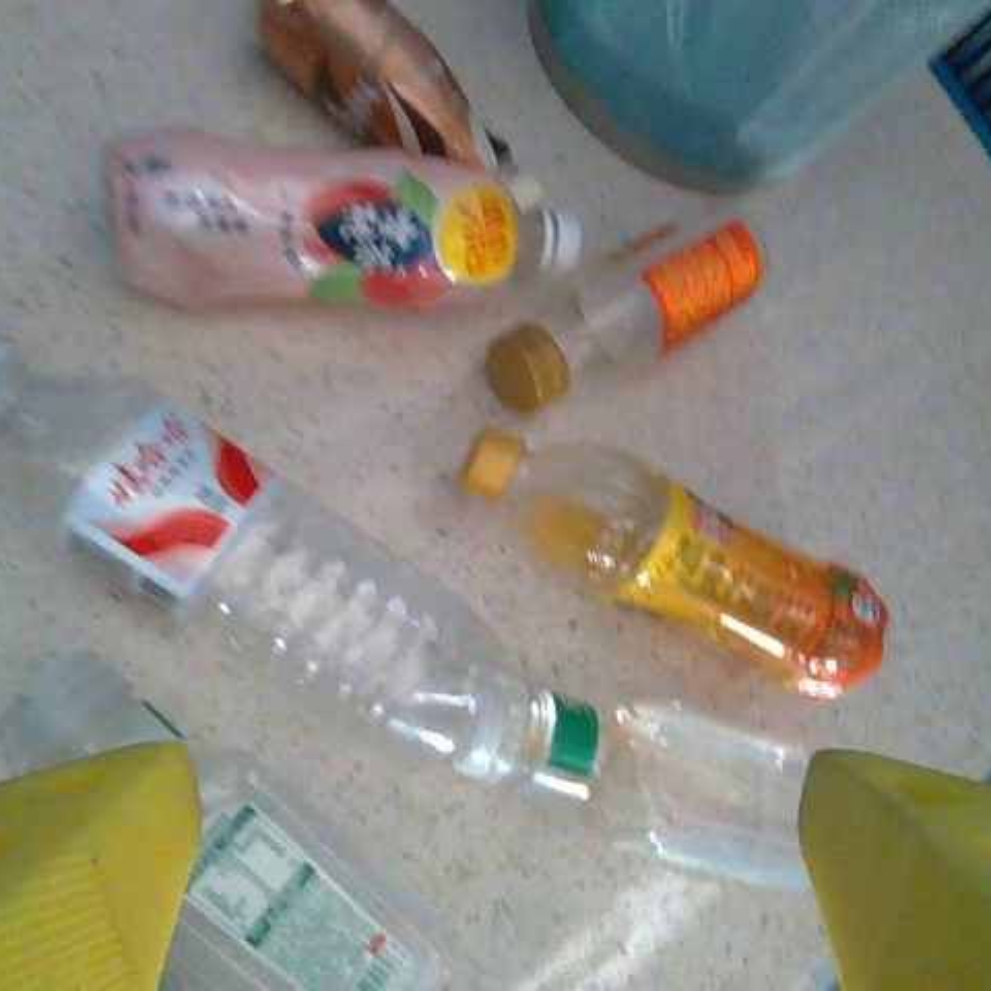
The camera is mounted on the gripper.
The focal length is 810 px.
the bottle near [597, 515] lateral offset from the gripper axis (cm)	4.3 to the right
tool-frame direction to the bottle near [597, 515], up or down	down
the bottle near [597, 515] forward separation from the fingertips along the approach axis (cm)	24.1
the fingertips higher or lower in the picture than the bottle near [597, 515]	lower
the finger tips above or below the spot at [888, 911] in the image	above
